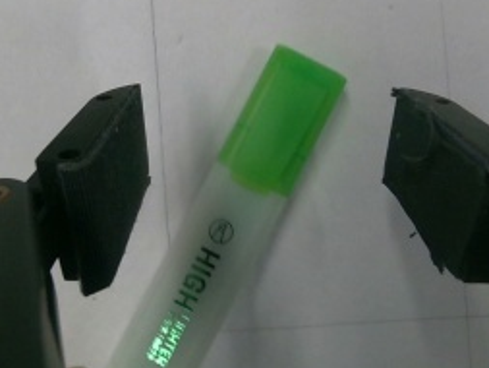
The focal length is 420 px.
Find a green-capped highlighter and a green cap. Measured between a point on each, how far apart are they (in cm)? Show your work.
Green-capped highlighter: at (221, 241), depth ~ 12.3 cm
Green cap: at (298, 90), depth ~ 12.2 cm
Offset in the image plane ~ 4.9 cm
Depth offset = 12.3 - 12.2 = 0.1 cm
Total distance = sqrt(offset in the image plane**2 + depth offset**2) = sqrt(4.9**2 + 0.1**2) = 4.9 cm
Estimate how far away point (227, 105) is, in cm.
13.7
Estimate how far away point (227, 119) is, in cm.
13.7
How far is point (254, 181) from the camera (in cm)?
12.3
